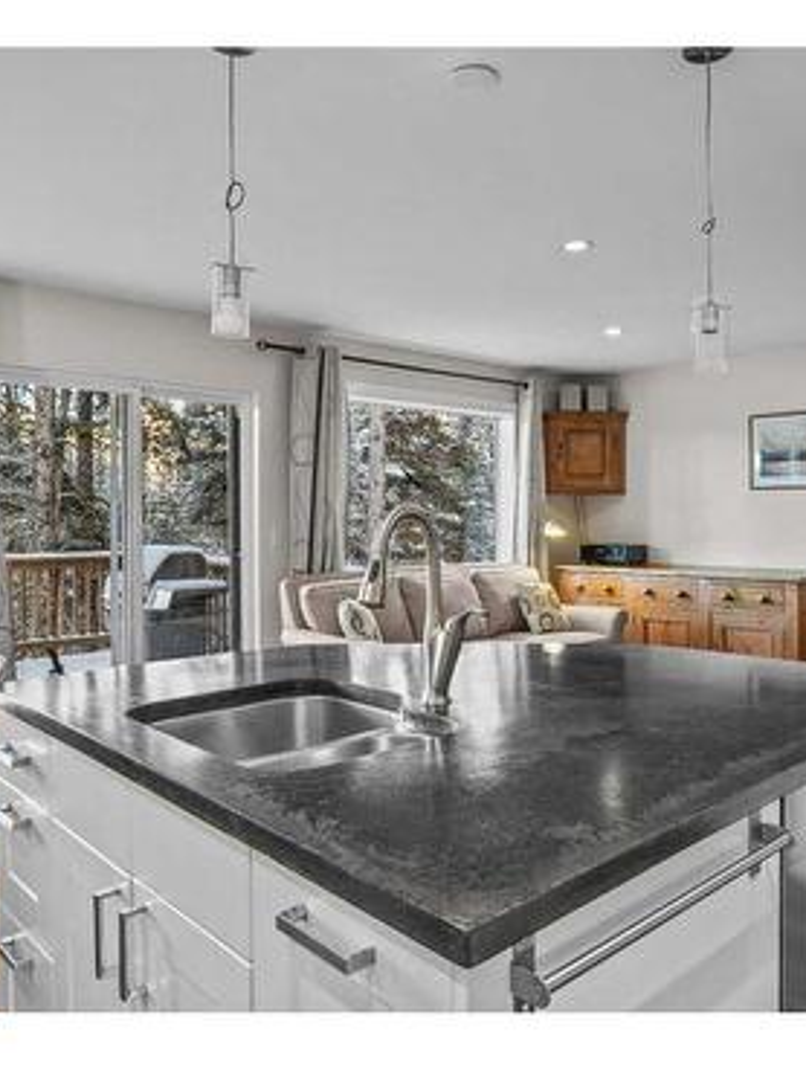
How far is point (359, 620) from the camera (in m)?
4.46
